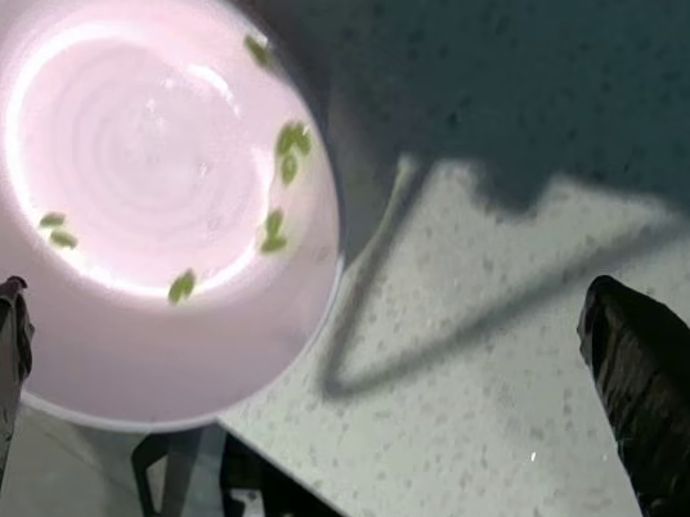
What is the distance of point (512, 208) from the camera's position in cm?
22.2

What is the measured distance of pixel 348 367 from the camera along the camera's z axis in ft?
0.820

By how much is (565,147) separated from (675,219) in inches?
1.32

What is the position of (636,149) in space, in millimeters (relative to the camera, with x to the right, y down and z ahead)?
(69, -25, 212)

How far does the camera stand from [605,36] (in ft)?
0.660

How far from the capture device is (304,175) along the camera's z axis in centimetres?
21.5

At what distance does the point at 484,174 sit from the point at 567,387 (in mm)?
70

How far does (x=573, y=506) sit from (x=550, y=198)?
0.105 metres

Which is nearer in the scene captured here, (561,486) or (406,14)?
(406,14)

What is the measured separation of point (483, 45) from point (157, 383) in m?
0.118

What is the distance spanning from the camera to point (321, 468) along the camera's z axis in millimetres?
270

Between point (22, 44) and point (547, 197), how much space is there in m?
0.138

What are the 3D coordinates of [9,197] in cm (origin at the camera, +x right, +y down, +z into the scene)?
(-9.4, -1.7, 22.6)

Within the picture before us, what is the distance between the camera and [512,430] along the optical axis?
0.834 ft

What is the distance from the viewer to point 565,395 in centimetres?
24.6

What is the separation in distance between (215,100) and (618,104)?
9.7cm

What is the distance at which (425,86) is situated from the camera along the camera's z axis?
0.691 feet

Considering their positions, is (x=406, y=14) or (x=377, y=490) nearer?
(x=406, y=14)

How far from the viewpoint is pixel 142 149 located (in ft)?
0.723

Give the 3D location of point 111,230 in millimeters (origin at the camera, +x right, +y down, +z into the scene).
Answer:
(-67, -8, 231)
